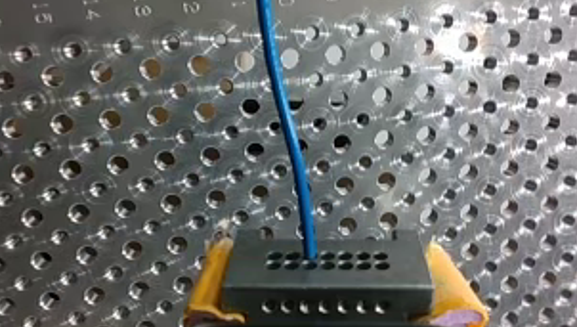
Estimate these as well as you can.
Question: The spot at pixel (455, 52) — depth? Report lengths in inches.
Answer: 10.2in.

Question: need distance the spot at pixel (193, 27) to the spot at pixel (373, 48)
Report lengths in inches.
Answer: 3.1in.

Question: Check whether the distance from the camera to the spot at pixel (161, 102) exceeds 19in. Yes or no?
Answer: No.

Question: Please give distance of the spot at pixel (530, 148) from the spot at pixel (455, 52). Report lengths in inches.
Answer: 2.4in.

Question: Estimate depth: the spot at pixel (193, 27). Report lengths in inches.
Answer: 9.8in.

